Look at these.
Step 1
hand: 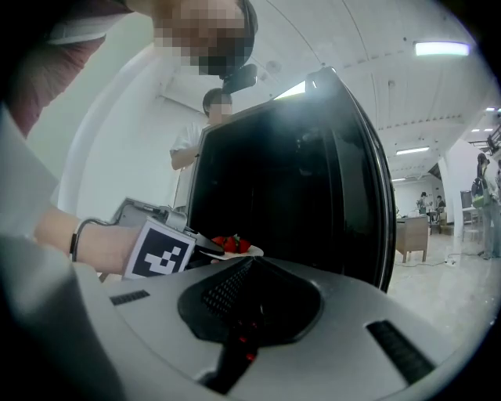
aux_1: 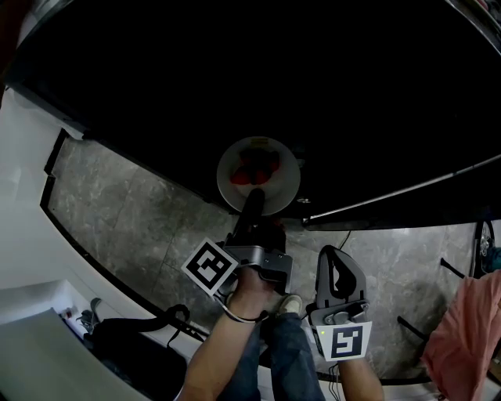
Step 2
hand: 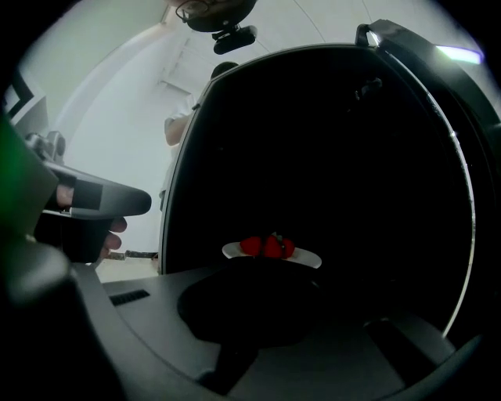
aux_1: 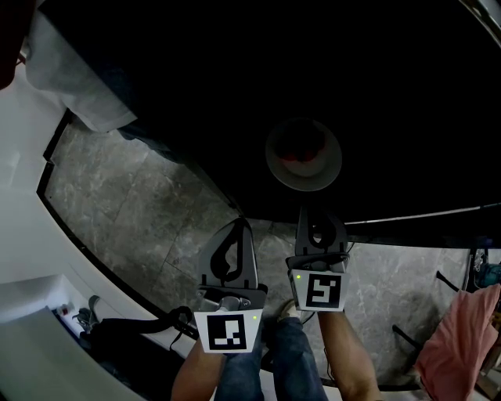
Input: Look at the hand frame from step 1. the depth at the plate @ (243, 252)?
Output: 26.6 cm
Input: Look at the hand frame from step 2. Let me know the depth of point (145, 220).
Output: 124.1 cm
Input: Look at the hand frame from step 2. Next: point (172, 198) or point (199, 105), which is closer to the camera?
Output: point (172, 198)
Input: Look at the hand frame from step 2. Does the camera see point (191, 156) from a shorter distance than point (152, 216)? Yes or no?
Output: yes
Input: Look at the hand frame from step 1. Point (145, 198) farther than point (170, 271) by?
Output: 125.5 cm
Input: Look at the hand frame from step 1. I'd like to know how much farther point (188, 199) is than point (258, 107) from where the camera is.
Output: 5.9 cm
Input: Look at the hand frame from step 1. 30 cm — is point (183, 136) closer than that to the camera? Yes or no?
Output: no
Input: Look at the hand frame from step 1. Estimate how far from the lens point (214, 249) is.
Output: 21.6 cm
